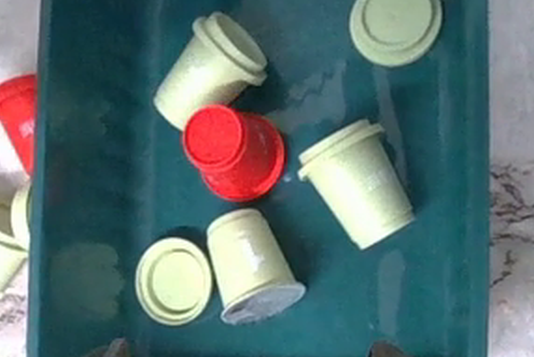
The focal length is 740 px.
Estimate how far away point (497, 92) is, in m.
0.29
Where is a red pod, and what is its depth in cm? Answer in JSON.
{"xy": [236, 150], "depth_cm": 27.4}
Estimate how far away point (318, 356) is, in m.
0.30
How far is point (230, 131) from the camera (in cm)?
27.4
